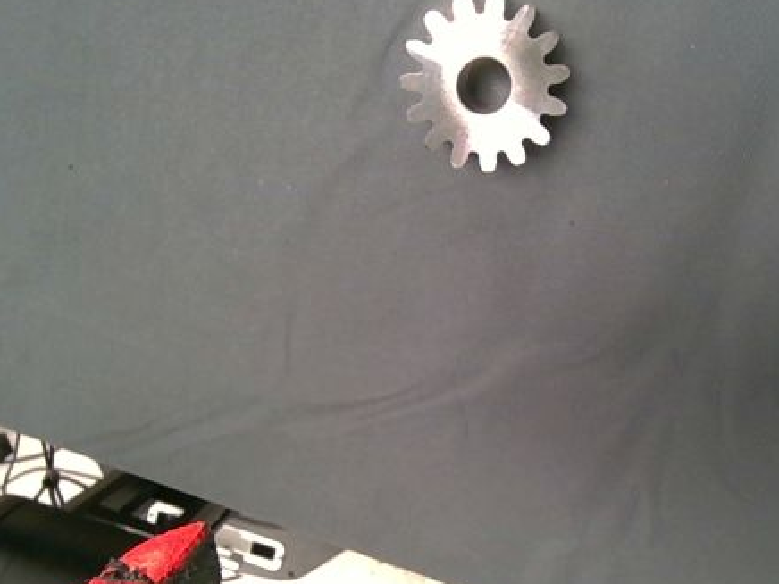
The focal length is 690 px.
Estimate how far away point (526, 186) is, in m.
0.240
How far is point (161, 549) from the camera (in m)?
0.085
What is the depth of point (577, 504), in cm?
30.2
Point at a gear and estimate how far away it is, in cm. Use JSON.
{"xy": [472, 38], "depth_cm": 19.2}
